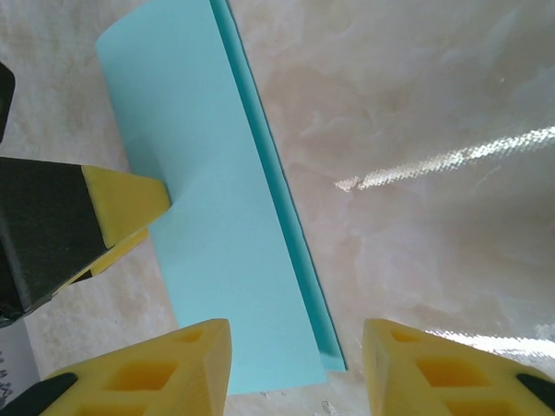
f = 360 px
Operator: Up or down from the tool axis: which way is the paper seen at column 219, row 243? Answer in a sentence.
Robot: Shift down.
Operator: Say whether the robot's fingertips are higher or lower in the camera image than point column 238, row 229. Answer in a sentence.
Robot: In the camera image, the robot's fingertips appear lower than point column 238, row 229.
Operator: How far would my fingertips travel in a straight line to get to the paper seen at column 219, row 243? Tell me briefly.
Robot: Close to 114 millimeters.
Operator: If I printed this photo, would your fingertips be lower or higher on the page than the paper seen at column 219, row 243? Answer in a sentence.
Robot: In the photo, the fingertips appear lower than the paper seen at column 219, row 243.
